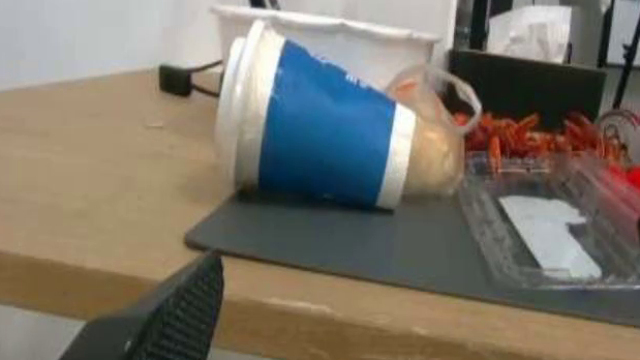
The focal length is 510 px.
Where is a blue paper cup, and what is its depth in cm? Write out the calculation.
Pixel: (308, 131)
Opposite edges: (220, 99), (412, 134)
Size in the image = √((412 − 220)² + (134 − 99)²) = 195 px
Physical size ≈ 12.3 cm
Depth = focal length × physical size ÷ size in the image = 510 × 12.3 ÷ 195 = 32.2 cm
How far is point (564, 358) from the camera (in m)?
0.221
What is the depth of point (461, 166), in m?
0.387
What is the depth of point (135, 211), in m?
0.305
